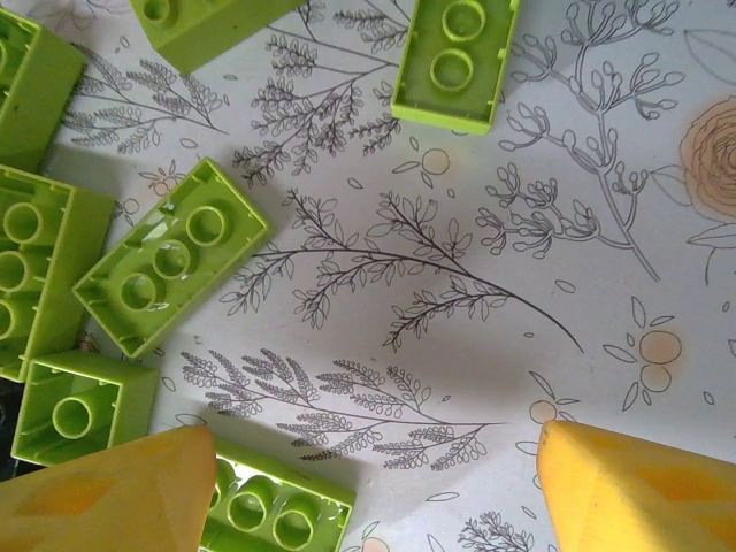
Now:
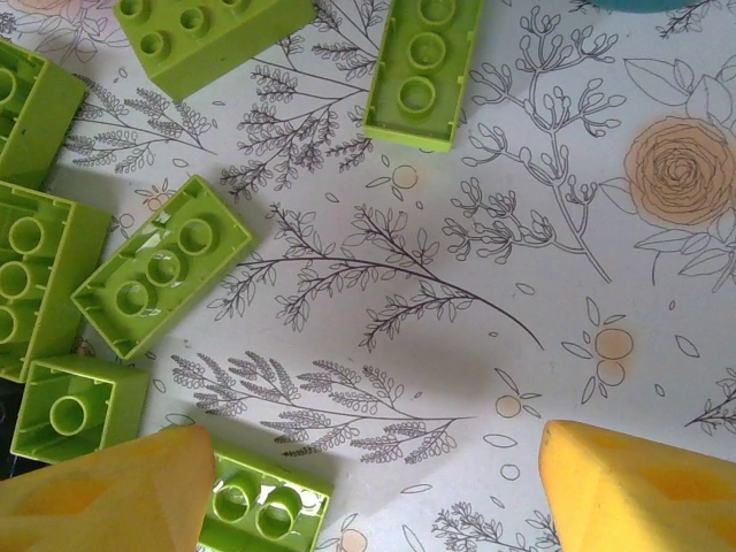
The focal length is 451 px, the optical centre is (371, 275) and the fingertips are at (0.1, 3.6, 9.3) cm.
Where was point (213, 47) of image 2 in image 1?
[224, 14]
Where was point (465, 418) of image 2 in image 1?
[496, 423]
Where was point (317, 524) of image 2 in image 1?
[339, 534]
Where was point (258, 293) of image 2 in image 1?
[274, 287]
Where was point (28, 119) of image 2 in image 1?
[21, 93]
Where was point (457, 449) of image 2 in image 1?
[487, 456]
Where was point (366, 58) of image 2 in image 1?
[394, 27]
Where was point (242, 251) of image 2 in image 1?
[257, 242]
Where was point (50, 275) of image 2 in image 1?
[49, 266]
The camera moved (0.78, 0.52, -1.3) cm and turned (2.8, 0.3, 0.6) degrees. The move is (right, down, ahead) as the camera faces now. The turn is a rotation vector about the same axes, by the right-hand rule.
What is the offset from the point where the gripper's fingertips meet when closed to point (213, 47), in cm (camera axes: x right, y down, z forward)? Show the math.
Same point in image 1: (224, 14)
Lens distortion: small
With the camera's turn undone = (224, 14) rotated by (-2.8, -0.3, -0.6) degrees = (223, 44)
Disparity in x = 223 − 213 = 10 px
Pixels from centre = 223 − 371 = -148 px
Depth = (focal length × move right − pixels from centre × move ahead) ÷ disparity = (451 × 0.78 − (-148) × (-1.3)) ÷ 10 = (351.78 − 192.4) ÷ 10 = 159.38 ÷ 10 = 15.9 cm
Right of the camera = (x − centre x) × depth ÷ focal length = (213 − 371) × 15.9 ÷ 451 = -5.6 cm
Down from the camera = (y − centre y) × depth ÷ focal length = (47 − 275) × 15.9 ÷ 451 = -8.0 cm
Offset = (right, down, depth) − fingertips = (-5.6, -8.0, 15.9) − (0.1, 3.6, 9.3) = (-5.7, -11.6, 6.6) cm
Between the fingers? no
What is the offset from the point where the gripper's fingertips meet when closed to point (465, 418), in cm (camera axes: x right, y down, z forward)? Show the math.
Same point in image 1: (496, 423)
Lens distortion: small
With the camera's turn undone = (496, 423) rotated by (-2.8, -0.3, -0.6) degrees = (497, 446)
Disparity in x = 497 − 465 = 32 px
Pixels from centre = 497 − 371 = 126 px
Depth = (focal length × move right − pixels from centre × move ahead) ÷ disparity = (451 × 0.78 − 126 × (-1.3)) ÷ 32 = (351.78 − (-163.8)) ÷ 32 = 515.58 ÷ 32 = 16.1 cm
Right of the camera = (x − centre x) × depth ÷ focal length = (465 − 371) × 16.1 ÷ 451 = 3.4 cm
Down from the camera = (y − centre y) × depth ÷ focal length = (418 − 275) × 16.1 ÷ 451 = 5.1 cm
Offset = (right, down, depth) − fingertips = (3.4, 5.1, 16.1) − (0.1, 3.6, 9.3) = (3.3, 1.5, 6.8) cm
Between the fingers? no
